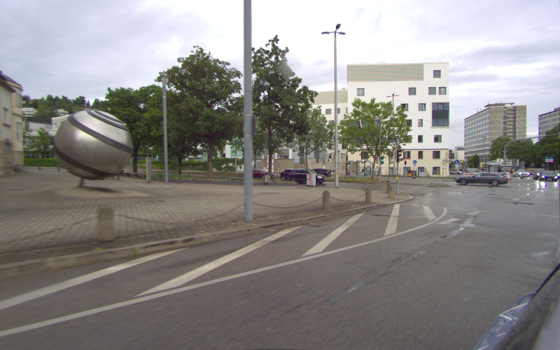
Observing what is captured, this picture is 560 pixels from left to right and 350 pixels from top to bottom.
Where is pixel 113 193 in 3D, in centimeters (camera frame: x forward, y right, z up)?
(1261, -709, -90)

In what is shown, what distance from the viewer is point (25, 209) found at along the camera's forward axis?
344 inches

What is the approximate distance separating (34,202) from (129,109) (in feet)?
77.1

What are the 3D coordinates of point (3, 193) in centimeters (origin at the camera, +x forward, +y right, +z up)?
(1197, -1127, -88)

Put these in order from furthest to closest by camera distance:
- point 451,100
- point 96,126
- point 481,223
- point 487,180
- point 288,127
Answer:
point 451,100 → point 487,180 → point 288,127 → point 96,126 → point 481,223

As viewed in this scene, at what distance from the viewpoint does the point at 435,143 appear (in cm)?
6945

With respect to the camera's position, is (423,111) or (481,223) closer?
(481,223)

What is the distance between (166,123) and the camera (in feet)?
80.1

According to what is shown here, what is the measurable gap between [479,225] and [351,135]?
27.0m

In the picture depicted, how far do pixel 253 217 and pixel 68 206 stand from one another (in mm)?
6228

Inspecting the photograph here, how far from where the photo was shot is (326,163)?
69.6 metres

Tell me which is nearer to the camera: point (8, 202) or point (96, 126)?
point (8, 202)

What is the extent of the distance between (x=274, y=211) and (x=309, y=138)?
102 ft

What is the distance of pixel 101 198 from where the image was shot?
11.4m

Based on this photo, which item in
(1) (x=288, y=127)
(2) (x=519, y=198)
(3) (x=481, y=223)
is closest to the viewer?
(3) (x=481, y=223)

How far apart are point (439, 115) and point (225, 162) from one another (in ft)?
170

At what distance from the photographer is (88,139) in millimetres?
11638

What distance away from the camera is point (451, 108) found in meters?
69.3

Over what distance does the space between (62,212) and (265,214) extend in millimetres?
5823

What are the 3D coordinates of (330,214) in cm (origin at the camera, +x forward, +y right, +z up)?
(978, 183, -139)

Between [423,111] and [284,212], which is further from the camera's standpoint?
[423,111]

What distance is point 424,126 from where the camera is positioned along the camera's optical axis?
69454 millimetres

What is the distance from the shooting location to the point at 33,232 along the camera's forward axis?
20.0ft
